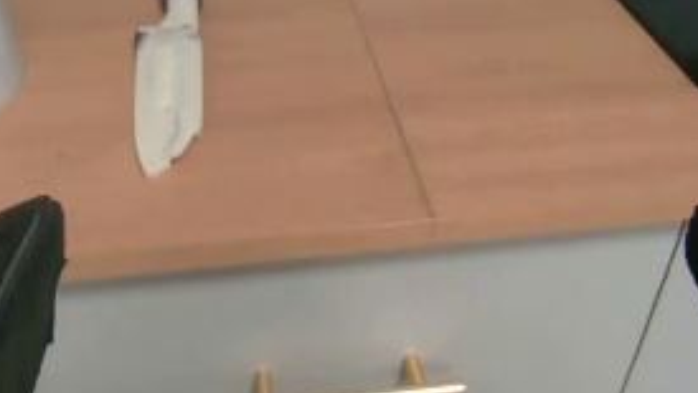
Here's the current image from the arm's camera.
Operator: Camera distance of point (191, 178)? (in cm) Roughly is fine.
Robot: 38
Operator: I'm wondering how far point (191, 178) is from point (92, 97). (in cm) Roughly is fine.
Robot: 9
Operator: Can you tell if point (105, 333) is more than 70 cm away from the camera?
Robot: No.
Operator: So how far away from us is point (206, 138) in this picture? (in cm) Roughly is fine.
Robot: 40
Operator: Looking at this photo, what's the depth of point (354, 92)? (in cm) Roughly is fine.
Robot: 44
